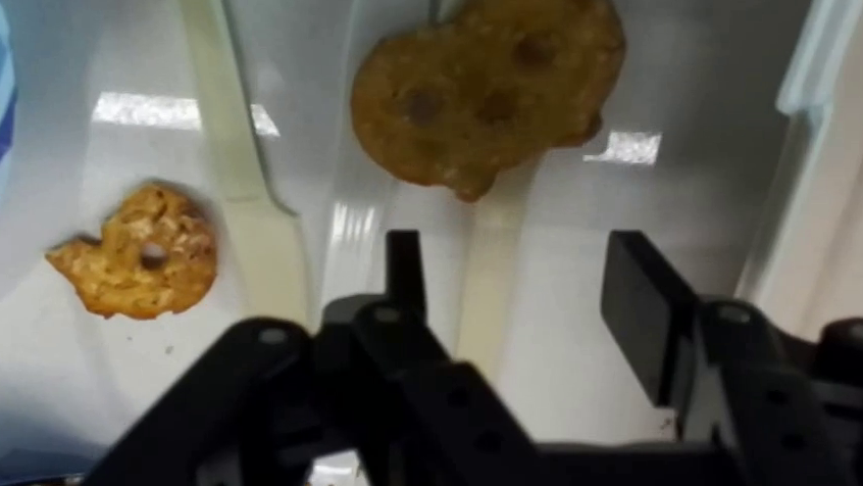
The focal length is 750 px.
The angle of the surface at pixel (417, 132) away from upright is 86 deg.
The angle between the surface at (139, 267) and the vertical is 85 deg.
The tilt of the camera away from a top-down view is 29 deg.
